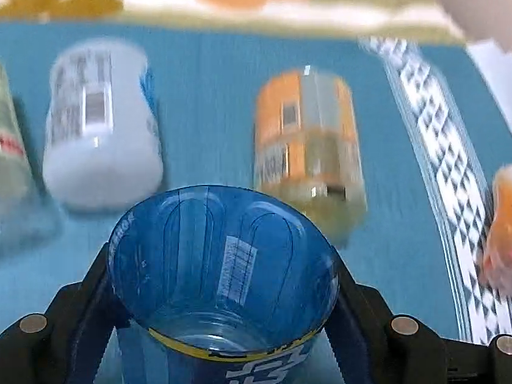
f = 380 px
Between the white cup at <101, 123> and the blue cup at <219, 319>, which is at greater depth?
the white cup

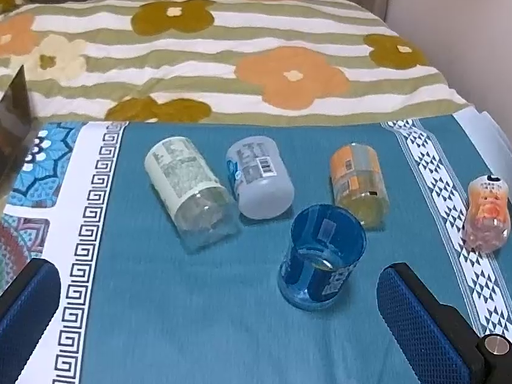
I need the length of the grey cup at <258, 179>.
93 millimeters

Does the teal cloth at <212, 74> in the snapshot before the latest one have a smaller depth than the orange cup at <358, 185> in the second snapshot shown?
yes

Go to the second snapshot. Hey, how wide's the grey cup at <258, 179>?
59 millimeters

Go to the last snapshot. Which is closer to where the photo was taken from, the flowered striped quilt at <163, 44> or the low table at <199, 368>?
the low table

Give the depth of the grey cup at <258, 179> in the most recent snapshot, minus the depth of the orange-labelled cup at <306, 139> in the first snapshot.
196 millimeters

